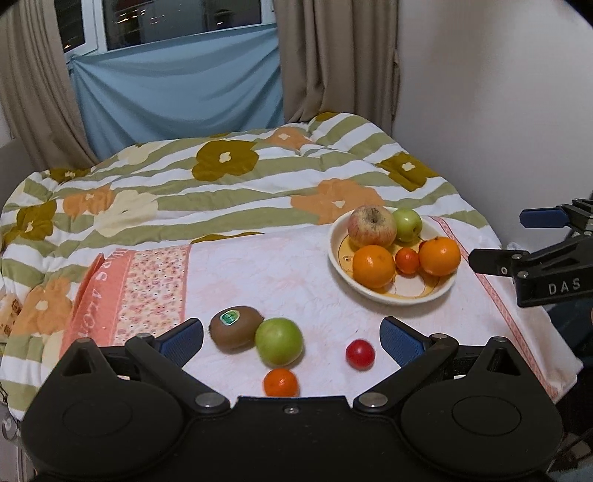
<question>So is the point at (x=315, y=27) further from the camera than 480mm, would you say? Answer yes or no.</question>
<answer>yes</answer>
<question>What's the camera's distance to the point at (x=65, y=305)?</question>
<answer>roughly 57.1cm</answer>
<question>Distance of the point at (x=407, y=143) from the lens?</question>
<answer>roughly 133.9cm</answer>
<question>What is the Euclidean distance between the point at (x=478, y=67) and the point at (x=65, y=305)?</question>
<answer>roughly 161.3cm</answer>
